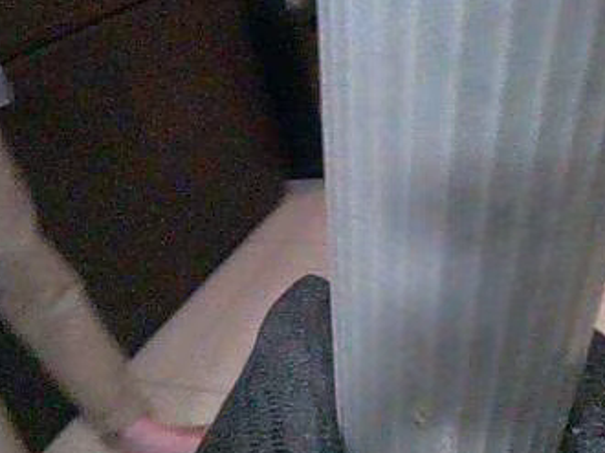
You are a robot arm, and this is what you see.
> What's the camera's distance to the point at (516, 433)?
The depth is 6.2 centimetres.
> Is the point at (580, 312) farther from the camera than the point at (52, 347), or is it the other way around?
The point at (52, 347), it's more distant.
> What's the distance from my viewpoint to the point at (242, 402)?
The camera is 7.5 centimetres from the point at (242, 402).
